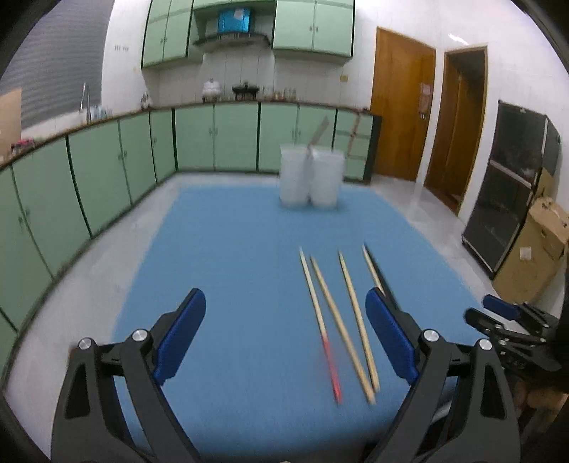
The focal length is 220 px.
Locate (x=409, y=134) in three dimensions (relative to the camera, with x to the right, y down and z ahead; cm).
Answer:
(161.7, -129.6, 231.2)

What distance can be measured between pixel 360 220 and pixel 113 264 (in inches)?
48.86

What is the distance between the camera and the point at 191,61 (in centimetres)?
177.4

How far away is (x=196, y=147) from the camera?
2044 mm

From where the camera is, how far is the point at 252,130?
1.94 m

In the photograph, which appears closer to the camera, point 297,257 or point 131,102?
point 297,257

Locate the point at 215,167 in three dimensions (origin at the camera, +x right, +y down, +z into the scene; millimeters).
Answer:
(-751, -698, 2169)

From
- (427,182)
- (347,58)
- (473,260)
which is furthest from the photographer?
(427,182)

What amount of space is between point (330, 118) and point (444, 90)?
1.77 meters

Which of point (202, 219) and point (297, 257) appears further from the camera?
point (202, 219)

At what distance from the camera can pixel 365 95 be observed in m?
2.11

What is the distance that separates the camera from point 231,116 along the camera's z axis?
6.133 feet

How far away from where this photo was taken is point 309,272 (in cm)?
31.5

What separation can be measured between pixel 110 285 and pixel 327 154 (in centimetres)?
112.9

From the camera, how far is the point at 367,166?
81.99 inches

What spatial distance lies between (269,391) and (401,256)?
12.67 inches

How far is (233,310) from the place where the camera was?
0.25 m

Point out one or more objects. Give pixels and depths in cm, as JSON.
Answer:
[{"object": "blue worktop", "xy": [231, 249], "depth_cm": 35.1}, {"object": "chopsticks", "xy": [340, 321], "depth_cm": 24.1}, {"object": "white holder", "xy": [306, 176], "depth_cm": 47.0}]
